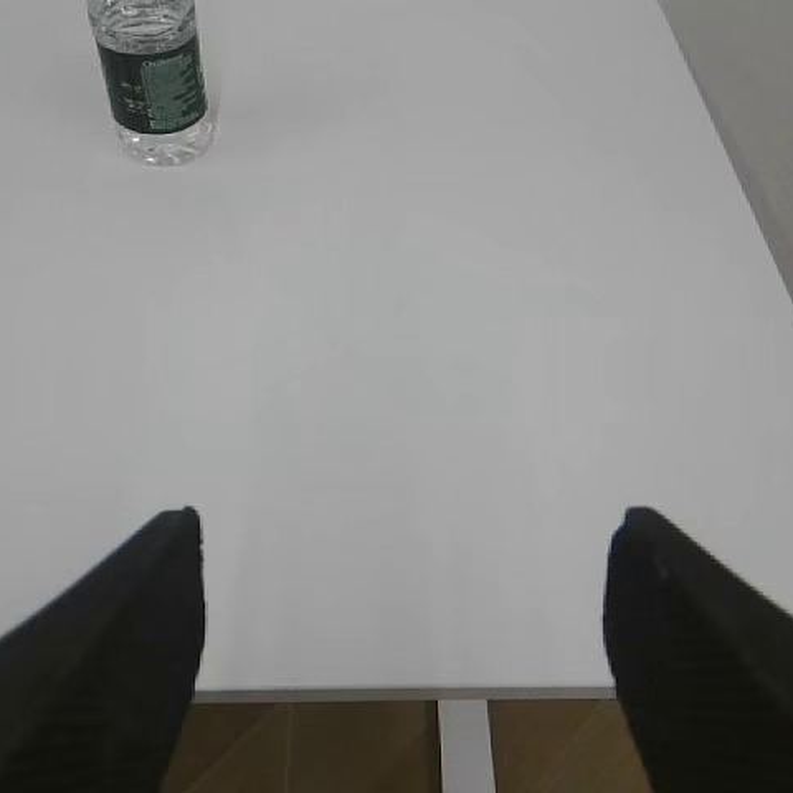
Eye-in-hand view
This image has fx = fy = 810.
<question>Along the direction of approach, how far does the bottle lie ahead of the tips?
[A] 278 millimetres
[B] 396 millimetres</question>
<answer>B</answer>
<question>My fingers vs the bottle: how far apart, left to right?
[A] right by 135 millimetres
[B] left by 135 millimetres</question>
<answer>B</answer>
